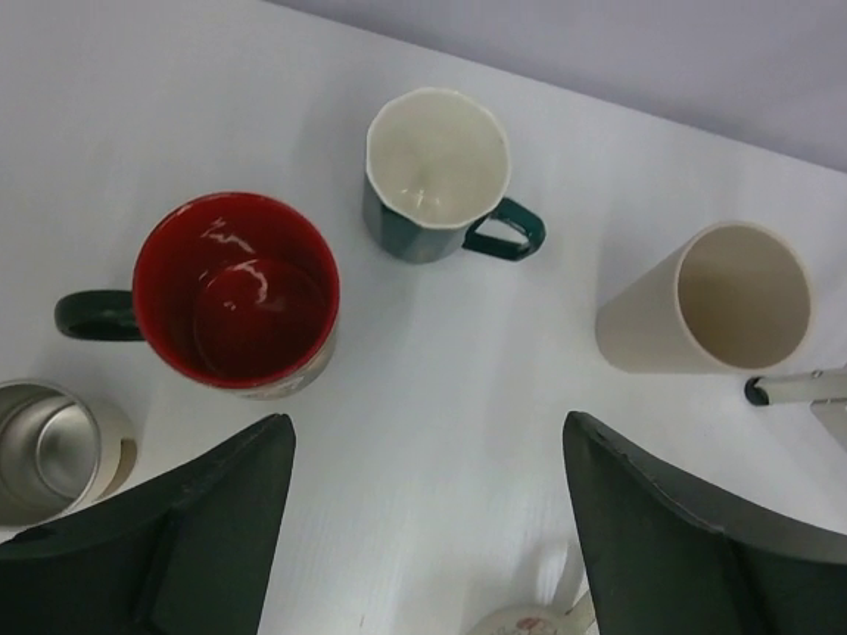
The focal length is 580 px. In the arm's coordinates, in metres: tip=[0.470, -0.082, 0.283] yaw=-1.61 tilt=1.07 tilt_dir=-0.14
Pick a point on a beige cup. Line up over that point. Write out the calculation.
Beige cup: at (725, 305)
Spot straight below the gripper: (366, 452)
Error right in the image ≈ 0.229 m
Error up in the image ≈ 0.093 m
Image right, in the arm's axes = (cos(yaw), sin(yaw)) = (cos(-1.61), sin(-1.61)) = (-0.039, -0.999)
Image up, in the arm's axes = (-sin(yaw), cos(yaw)) = (0.999, -0.039)
Move = error right × image right + error up × image up = 0.229 × (-0.039, -0.999) + 0.093 × (0.999, -0.039) = (0.084, -0.232) m
New position = tip + move = (0.470, -0.082) + (0.084, -0.232) = (0.554, -0.314) m
Length of the move = √(0.084² + (-0.232)²) = 0.247 m
Lined up already (within 0.02 m)? 0.247 ≥ 0.02, so no
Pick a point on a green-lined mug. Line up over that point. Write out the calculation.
Green-lined mug: at (436, 146)
Spot straight below the gripper: (366, 452)
Error right in the image ≈ 0.040 m
Error up in the image ≈ 0.201 m
Image right, in the arm's axes = (cos(yaw), sin(yaw)) = (cos(-1.61), sin(-1.61)) = (-0.039, -0.999)
Image up, in the arm's axes = (-sin(yaw), cos(yaw)) = (0.999, -0.039)
Move = error right × image right + error up × image up = 0.040 × (-0.039, -0.999) + 0.201 × (0.999, -0.039) = (0.199, -0.048) m
New position = tip + move = (0.470, -0.082) + (0.199, -0.048) = (0.669, -0.130) m
Length of the move = √(0.199² + (-0.048)²) = 0.205 m
Lined up already (within 0.02 m)? 0.205 ≥ 0.02, so no
